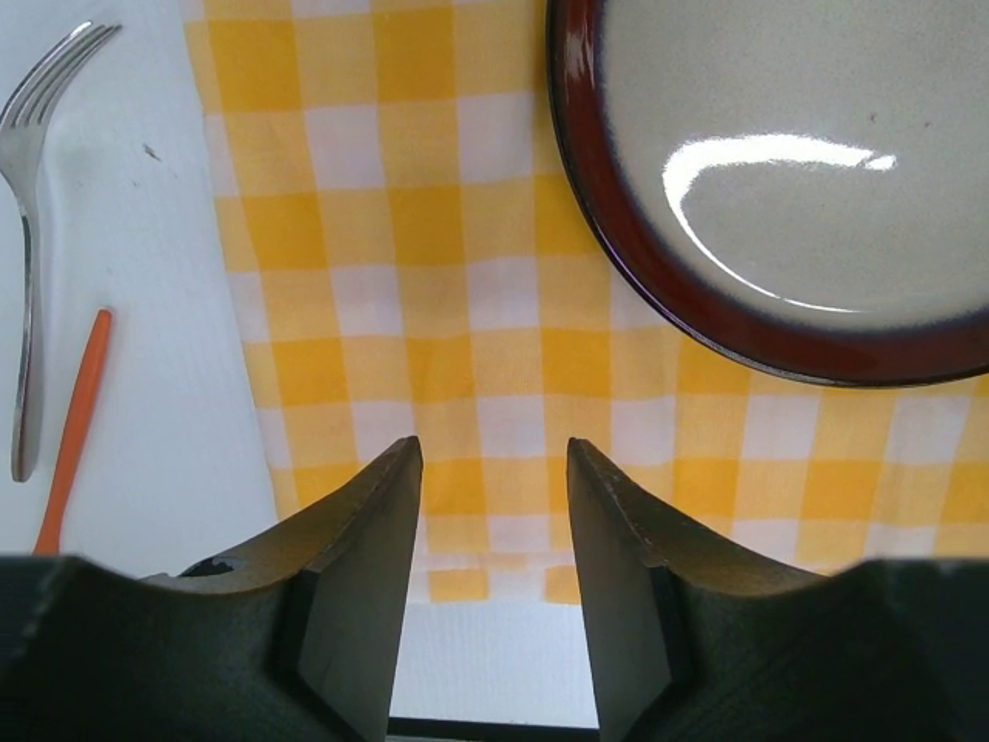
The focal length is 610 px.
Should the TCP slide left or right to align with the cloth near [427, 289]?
Should be left.
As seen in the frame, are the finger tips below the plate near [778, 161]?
Yes.
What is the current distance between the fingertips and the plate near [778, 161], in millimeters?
121 mm.
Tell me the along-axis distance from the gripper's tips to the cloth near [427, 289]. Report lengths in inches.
Close to 2.9 in.
